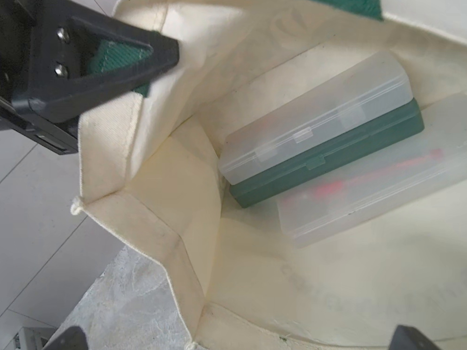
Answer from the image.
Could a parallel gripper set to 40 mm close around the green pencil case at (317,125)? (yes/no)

No

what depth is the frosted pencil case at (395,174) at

Around 281 mm

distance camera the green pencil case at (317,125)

Around 294 mm

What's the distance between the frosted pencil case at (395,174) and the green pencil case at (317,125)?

Around 80 mm

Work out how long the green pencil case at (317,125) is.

Around 191 mm

